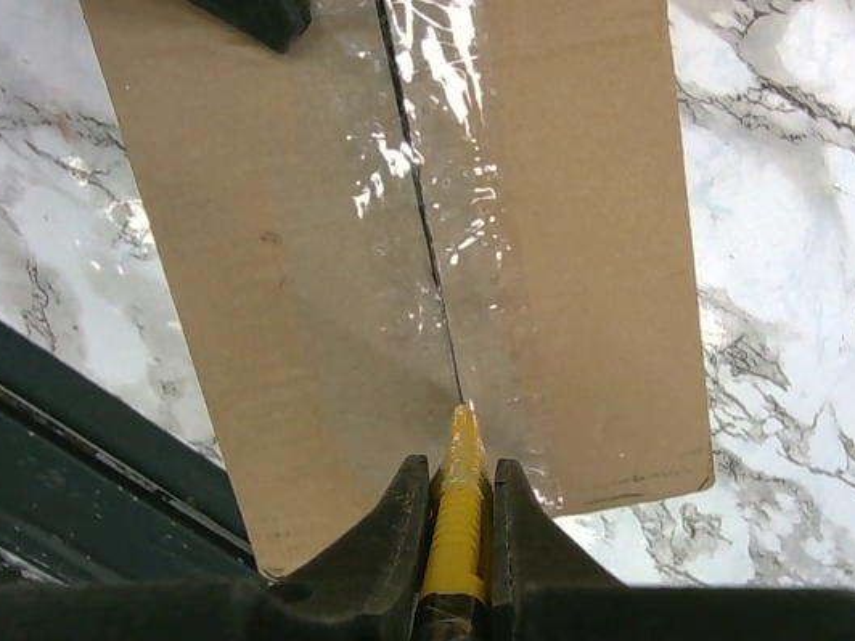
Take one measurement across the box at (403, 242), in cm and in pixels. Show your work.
Real span ≈ 15.8 cm
Edge pixels: (172, 289), (684, 186)
Span in pixels = sqrt((684 - 172)^2 + (289 - 186)^2) = 522 px
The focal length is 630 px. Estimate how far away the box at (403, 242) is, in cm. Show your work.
Depth = focal length * real span / span in pixels = 630 * 15.8 / 522 = 19.1 cm
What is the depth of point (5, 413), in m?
0.300
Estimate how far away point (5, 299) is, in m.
0.286
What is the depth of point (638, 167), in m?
0.189
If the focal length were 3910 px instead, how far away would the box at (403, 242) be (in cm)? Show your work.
Depth = focal length * real span / span in pixels = 3910 * 15.8 / 522 = 118.3 cm
